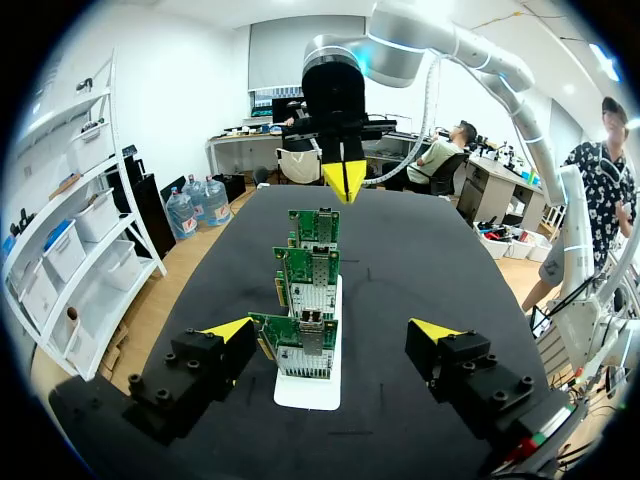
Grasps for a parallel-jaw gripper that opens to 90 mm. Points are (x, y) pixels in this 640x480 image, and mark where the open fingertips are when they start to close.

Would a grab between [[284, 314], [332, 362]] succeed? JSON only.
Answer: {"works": false, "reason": "slips"}

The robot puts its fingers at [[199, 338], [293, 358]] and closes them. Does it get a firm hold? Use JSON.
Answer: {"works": false, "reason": "finger_hits_object"}

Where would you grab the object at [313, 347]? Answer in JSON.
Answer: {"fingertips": [[243, 336], [347, 334]]}

